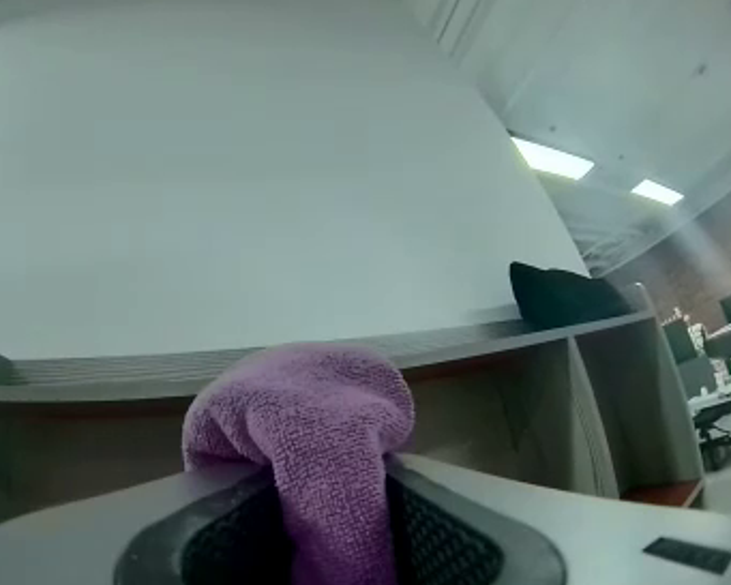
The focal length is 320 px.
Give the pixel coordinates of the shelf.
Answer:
[80, 410]

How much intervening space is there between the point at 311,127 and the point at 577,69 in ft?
7.769

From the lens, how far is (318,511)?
0.076 m

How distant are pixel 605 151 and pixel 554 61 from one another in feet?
4.634

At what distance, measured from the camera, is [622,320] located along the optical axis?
1.272 ft

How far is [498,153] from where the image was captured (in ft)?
2.434

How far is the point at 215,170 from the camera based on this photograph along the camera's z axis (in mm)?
461

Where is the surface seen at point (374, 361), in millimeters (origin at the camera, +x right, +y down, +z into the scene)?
(3, 23, 107)

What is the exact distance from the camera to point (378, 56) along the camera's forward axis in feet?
2.670

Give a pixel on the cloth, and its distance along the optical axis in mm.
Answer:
[318, 504], 76 mm

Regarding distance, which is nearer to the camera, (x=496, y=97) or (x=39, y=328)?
(x=39, y=328)

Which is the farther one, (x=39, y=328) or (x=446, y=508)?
(x=39, y=328)

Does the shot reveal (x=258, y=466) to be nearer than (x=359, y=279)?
Yes

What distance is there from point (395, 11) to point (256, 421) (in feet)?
5.269

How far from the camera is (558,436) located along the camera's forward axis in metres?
0.339

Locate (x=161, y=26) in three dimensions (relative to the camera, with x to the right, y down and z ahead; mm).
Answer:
(-541, -735, 629)

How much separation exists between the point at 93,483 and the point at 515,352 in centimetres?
46.3

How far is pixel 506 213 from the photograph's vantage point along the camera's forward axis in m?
0.635

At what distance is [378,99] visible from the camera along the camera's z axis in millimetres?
691
